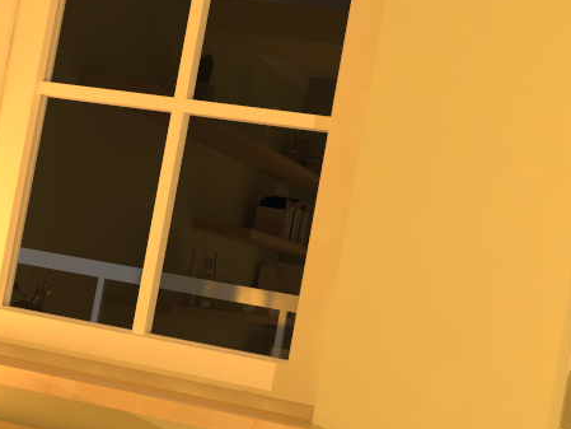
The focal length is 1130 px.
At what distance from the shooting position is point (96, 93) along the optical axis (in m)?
2.67

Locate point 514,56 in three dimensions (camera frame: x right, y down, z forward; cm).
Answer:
(45, -31, 224)

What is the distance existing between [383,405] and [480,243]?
0.37 m

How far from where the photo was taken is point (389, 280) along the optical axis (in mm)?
2259

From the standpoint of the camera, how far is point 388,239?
2.27 m

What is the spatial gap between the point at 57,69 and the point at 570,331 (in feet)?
4.41

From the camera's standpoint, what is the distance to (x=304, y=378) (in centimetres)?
242

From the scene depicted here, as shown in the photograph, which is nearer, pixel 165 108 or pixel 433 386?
pixel 433 386

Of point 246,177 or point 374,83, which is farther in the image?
point 246,177

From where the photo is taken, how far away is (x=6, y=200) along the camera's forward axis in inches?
106

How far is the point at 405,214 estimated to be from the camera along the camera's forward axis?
7.44ft

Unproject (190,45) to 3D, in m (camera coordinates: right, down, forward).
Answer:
(-0.22, -0.39, 2.61)

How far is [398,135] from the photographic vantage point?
2.29m

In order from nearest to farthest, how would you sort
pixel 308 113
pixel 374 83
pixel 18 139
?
1. pixel 374 83
2. pixel 308 113
3. pixel 18 139

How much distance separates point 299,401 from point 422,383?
0.32 m

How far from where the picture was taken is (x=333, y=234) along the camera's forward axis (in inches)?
96.0

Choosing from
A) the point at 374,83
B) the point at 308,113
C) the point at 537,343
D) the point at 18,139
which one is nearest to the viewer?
the point at 537,343

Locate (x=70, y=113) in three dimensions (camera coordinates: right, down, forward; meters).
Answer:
(-0.51, -0.24, 2.71)

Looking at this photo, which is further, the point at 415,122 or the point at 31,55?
the point at 31,55

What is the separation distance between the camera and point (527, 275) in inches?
85.7

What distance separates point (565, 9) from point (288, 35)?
25.3 inches

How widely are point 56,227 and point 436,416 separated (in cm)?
104

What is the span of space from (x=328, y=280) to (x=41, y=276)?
0.72 m
